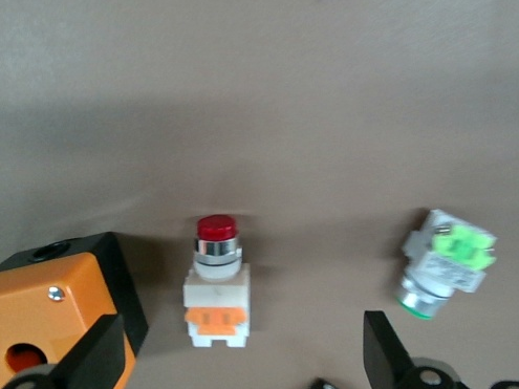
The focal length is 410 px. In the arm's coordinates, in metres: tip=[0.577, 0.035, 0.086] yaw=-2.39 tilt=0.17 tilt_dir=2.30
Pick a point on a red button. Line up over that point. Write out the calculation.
Red button: at (216, 229)
Going straight down, the gripper lands at: (255, 229)
Gap right in the image ≈ -0.021 m
Gap up in the image ≈ 0.010 m
Image right, in the arm's axes = (cos(yaw), sin(yaw)) = (cos(-2.39), sin(-2.39)) = (-0.731, -0.683)
Image up, in the arm's axes = (-sin(yaw), cos(yaw)) = (0.683, -0.731)
Move = gap right · image right + gap up · image up = -0.021 · (-0.731, -0.683) + 0.010 · (0.683, -0.731) = (0.022, 0.007) m
Goal = tip + move = (0.577, 0.035) + (0.022, 0.007) = (0.599, 0.042) m
Distance to move = √(0.022² + 0.007²) = 0.023 m
Lined up already (within 0.02 m)? 0.023 ≥ 0.02, so no
